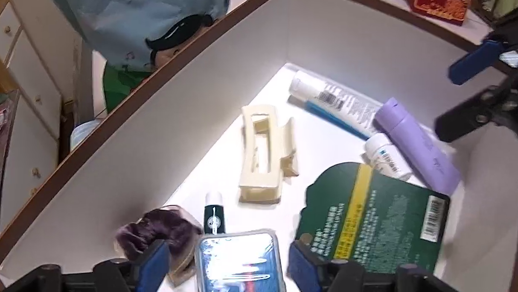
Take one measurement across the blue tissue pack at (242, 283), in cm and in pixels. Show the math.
True size ≈ 5.5 cm
Endpoints: (198, 287), (283, 280)
Size in pixels = √((283 − 198)² + (287 − 280)²) = 85 px
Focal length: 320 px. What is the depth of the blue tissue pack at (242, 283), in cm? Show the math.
Depth = focal length × true size / size in pixels = 320 × 5.5 / 85 = 20.7 cm
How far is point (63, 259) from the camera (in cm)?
18.5
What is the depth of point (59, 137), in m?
1.213
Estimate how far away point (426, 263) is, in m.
0.189
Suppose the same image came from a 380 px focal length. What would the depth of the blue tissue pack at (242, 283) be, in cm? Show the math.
Depth = focal length × true size / size in pixels = 380 × 5.5 / 85 = 24.6 cm
